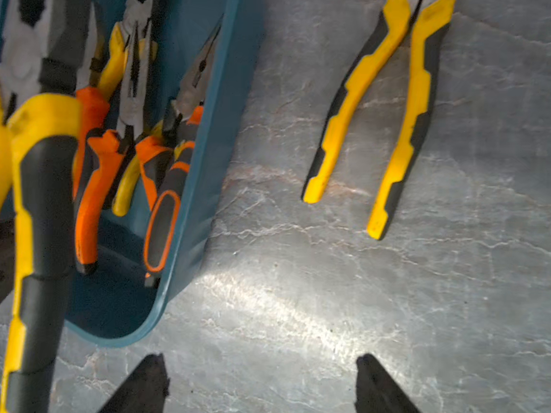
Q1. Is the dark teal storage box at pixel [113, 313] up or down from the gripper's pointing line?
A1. down

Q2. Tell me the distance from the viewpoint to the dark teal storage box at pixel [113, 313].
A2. 22 cm

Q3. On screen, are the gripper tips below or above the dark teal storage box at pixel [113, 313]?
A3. below

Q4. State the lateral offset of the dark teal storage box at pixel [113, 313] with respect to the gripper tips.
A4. 10 cm to the left

